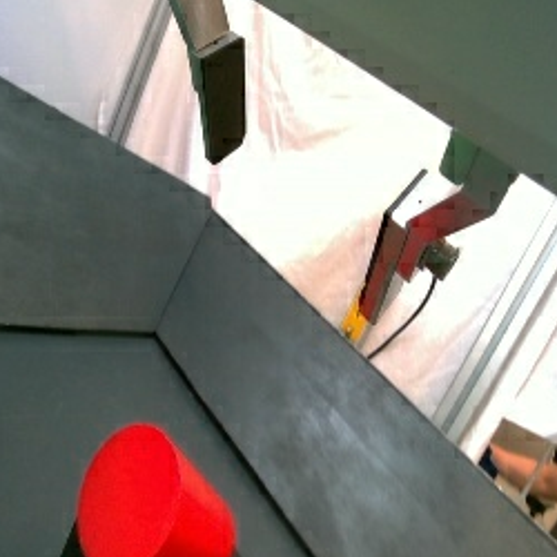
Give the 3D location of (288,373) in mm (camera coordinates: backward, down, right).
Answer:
(-492, 100, 14)

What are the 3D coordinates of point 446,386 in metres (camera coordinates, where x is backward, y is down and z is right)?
(-0.541, 0.125, 0.260)

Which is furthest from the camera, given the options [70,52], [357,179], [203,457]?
[70,52]

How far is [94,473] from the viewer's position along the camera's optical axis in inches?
6.53

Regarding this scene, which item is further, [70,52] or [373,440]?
[70,52]

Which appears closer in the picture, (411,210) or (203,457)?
(411,210)

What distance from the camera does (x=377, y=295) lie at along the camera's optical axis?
123mm

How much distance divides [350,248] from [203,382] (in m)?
0.316

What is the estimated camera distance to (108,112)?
3.159ft

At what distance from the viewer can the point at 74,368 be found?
37.7 centimetres

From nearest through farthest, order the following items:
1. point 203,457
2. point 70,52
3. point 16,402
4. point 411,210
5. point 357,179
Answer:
point 411,210 < point 16,402 < point 203,457 < point 357,179 < point 70,52

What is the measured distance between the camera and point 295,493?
407 millimetres

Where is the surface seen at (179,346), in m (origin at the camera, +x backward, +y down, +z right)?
(-0.509, 0.075, -0.146)

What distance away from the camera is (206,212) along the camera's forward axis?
0.659 meters

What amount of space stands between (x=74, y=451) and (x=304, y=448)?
10.08 inches

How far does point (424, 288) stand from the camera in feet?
1.901

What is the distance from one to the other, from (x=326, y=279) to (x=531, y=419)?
1.099 feet

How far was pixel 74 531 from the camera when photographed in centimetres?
22.5

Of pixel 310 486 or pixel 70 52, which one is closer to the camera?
pixel 310 486

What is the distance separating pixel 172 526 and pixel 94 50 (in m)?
1.023

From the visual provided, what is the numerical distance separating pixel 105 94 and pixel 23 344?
78.3 cm

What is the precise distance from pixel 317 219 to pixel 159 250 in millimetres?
296

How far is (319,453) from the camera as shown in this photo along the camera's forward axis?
0.433m
